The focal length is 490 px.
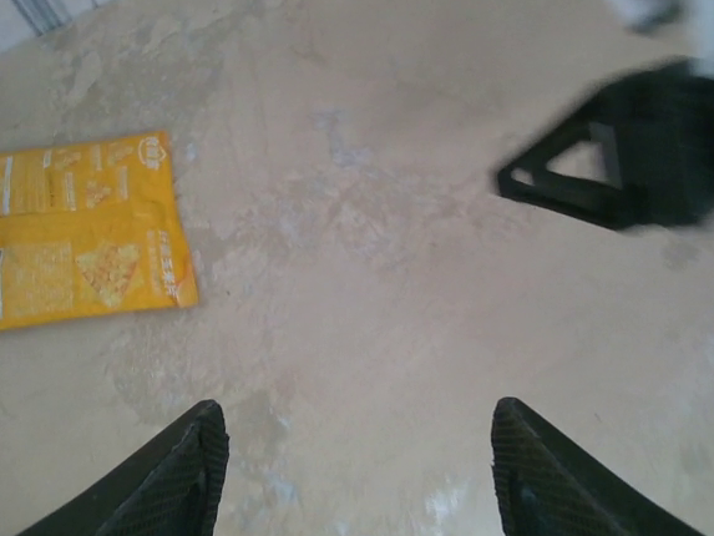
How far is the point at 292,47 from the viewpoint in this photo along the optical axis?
41.0cm

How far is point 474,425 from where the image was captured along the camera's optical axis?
35.5cm

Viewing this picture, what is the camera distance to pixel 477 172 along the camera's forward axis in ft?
1.32

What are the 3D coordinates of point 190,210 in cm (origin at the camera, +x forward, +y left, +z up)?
(36.6, 12.7, 4.4)

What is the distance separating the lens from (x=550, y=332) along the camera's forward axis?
1.244 feet

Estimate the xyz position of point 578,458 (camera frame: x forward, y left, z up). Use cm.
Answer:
(7.0, -3.2, -2.7)

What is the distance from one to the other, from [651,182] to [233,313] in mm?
269

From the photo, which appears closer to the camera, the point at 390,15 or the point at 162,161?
the point at 162,161

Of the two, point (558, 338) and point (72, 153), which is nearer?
point (72, 153)

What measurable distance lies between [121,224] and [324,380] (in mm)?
179

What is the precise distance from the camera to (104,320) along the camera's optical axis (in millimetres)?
339

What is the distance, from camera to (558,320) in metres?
0.38

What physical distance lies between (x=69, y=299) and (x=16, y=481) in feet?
0.39

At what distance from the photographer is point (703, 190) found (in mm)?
188

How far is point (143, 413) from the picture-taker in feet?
1.08

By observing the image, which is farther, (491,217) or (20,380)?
(491,217)

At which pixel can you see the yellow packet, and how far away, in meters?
(70,233), 0.328 meters

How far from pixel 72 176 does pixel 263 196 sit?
0.13m
